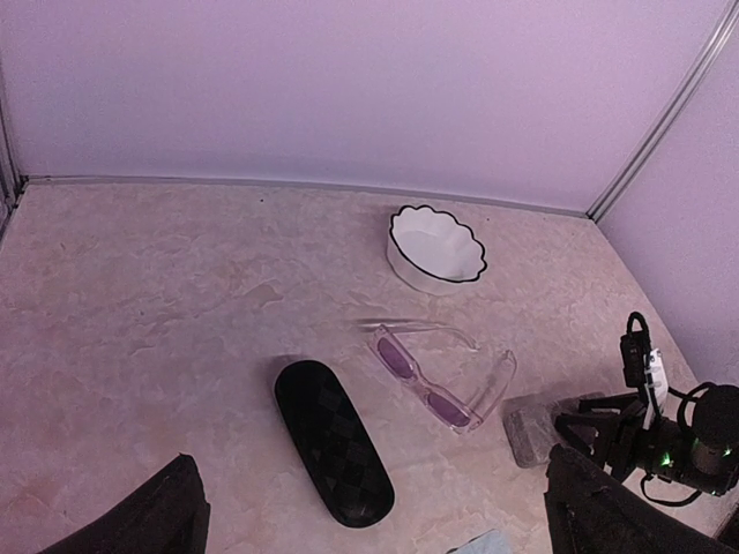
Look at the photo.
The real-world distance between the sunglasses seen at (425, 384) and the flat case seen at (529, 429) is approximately 5.7 in.
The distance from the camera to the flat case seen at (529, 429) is 16.5 in.
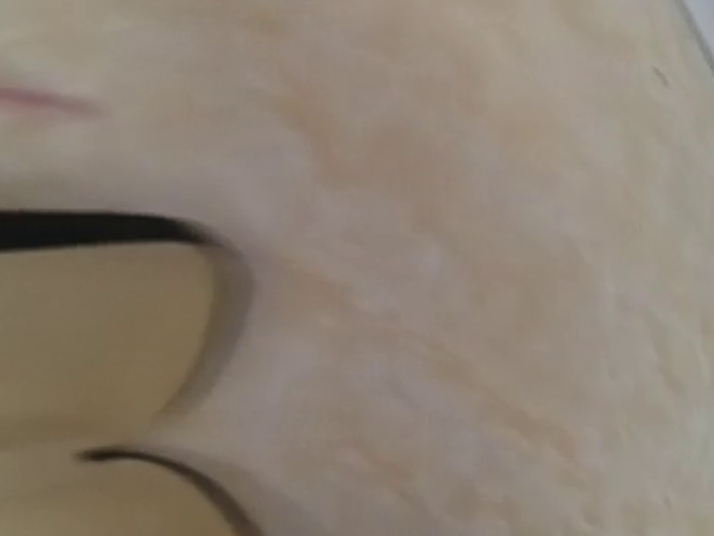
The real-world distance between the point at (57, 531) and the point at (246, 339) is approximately 2.8 in.
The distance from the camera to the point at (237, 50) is 9.8 in.
